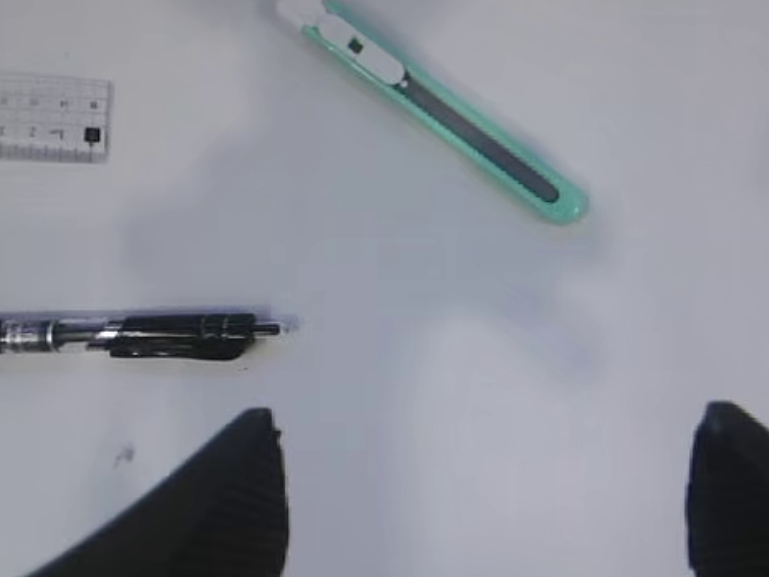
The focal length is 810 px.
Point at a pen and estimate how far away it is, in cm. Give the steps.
Pixel: (123, 335)
Edge pixels: (125, 312), (125, 357)
Apparent size = 357 - 312 = 45 px
Physical size: about 1.6 cm
Distance from the camera = focal length * physical size / apparent size = 810 * 1.6 / 45 = 28.8 cm
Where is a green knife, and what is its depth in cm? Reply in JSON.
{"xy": [433, 106], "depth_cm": 28.4}
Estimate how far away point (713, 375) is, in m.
0.287
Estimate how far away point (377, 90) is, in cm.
29.1
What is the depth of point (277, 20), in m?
0.294
